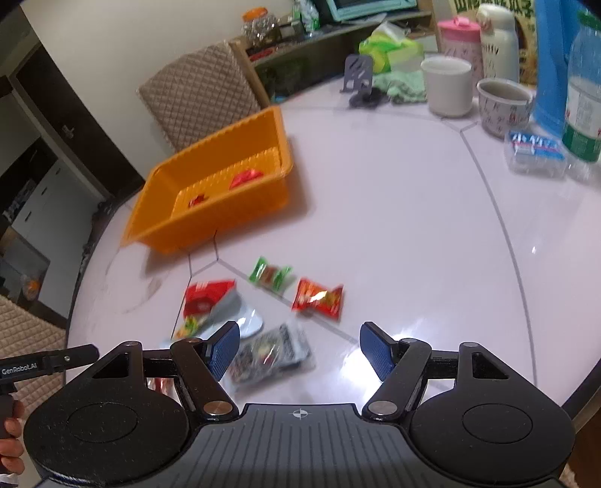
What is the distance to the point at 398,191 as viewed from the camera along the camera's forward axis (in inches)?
12.52

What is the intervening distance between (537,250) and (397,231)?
15.9 centimetres

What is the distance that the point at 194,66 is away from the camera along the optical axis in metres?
0.889

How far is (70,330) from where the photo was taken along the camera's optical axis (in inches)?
16.24

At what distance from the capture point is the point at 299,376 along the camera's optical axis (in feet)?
0.778

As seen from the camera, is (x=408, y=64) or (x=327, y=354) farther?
(x=408, y=64)

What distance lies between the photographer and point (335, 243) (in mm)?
308

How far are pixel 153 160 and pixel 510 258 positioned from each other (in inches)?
62.53

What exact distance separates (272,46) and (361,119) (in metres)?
0.811

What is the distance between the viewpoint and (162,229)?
1.150ft

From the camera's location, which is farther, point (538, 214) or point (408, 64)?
point (408, 64)

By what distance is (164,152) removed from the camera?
131.8 cm

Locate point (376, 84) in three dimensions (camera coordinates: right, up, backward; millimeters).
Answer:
(150, 345, -461)

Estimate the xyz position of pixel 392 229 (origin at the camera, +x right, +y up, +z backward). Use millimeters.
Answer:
(99, 32, -291)

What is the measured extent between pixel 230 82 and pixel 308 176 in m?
0.903

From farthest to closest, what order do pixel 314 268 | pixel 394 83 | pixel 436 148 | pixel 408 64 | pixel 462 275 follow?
1. pixel 408 64
2. pixel 394 83
3. pixel 436 148
4. pixel 314 268
5. pixel 462 275

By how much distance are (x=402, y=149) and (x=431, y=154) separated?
0.144 feet

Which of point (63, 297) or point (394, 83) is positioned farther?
point (63, 297)

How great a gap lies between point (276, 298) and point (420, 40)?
52.58 inches

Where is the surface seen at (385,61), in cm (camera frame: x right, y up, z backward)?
(17.7, 41.5, -46.0)

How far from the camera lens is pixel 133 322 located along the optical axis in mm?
354

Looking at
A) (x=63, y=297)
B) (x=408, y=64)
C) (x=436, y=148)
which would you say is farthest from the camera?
(x=63, y=297)

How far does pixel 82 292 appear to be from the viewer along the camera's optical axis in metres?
0.468
